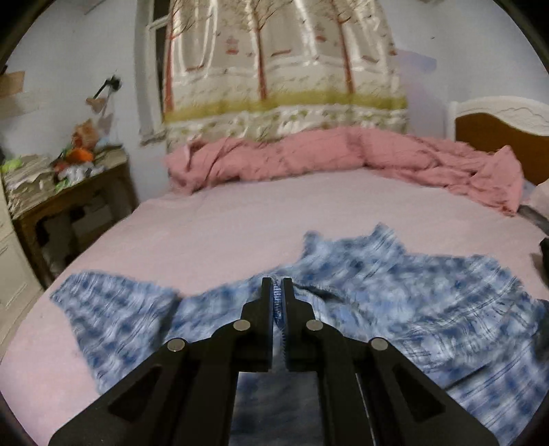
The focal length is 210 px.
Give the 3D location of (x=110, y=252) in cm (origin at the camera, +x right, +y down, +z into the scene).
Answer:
(-47.4, 6.7, 47.8)

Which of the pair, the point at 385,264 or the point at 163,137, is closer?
the point at 385,264

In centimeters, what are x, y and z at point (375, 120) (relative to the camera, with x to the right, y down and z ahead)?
(60.8, -64.6, 102.9)

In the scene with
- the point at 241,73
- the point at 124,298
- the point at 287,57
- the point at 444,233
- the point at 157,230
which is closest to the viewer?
the point at 124,298

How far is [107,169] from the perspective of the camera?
3.239 ft

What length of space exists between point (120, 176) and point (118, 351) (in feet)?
4.404

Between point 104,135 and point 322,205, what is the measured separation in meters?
1.608

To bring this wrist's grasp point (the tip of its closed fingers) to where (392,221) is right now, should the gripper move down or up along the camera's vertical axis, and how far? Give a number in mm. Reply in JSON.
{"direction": "up", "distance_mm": 53}

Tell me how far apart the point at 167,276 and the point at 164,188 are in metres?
1.134

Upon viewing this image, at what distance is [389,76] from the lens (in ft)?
2.946

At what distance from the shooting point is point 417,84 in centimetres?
93.6

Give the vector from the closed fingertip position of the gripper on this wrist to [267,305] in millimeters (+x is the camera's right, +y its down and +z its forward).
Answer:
(-2, 0, -39)

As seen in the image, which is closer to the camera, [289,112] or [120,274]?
[120,274]

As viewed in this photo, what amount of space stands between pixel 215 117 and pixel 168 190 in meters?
0.482

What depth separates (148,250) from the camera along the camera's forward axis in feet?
1.546

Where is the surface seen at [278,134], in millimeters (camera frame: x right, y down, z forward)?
(27, -516, 1069)

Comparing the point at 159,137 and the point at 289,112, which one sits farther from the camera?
the point at 159,137

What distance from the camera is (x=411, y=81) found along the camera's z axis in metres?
0.933

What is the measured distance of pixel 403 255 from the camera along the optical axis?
34.0 cm

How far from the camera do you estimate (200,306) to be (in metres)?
0.284

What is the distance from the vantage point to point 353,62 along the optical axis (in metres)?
0.877

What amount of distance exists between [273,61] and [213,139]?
1.877 ft

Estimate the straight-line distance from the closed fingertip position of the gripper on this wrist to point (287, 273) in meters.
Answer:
0.222

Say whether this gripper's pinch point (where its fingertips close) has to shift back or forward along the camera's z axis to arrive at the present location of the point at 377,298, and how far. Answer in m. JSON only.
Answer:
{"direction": "forward", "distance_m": 0.136}

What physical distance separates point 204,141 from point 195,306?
0.942 m

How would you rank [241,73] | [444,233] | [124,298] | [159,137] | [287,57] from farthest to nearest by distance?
[159,137] → [241,73] → [287,57] → [444,233] → [124,298]

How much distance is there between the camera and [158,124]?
1.233 m
